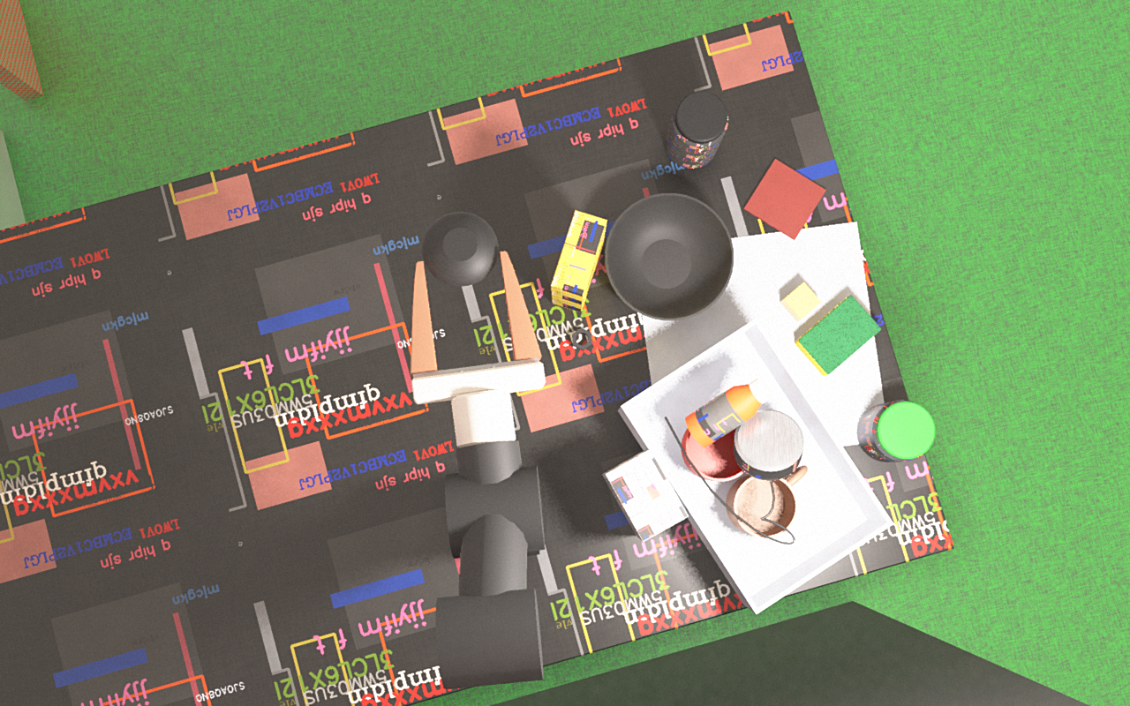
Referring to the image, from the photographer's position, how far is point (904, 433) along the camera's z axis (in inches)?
66.60

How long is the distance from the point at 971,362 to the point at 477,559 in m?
1.64

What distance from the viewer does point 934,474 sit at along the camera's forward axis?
2.72 m

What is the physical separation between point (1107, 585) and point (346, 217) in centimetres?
172.1

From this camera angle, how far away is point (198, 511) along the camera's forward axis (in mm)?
1804

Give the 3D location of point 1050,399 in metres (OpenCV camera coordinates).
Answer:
(0.960, 0.092, 2.728)

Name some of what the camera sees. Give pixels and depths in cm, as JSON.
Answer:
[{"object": "bowl", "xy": [669, 257], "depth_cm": 182.7}, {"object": "jar", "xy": [696, 130], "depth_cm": 169.8}]

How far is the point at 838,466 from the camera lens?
1.76 m

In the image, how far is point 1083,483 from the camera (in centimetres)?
271.4

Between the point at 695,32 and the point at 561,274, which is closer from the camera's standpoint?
the point at 561,274

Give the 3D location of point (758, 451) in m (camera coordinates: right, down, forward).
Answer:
(0.235, 0.120, 1.678)

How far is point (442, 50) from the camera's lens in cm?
279.1

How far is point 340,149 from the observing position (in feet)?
6.05

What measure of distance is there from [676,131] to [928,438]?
48.9 cm

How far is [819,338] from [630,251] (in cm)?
27.1

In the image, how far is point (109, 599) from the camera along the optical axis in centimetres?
179.4

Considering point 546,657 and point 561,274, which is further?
point 546,657

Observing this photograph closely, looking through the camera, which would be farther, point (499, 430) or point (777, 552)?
point (777, 552)
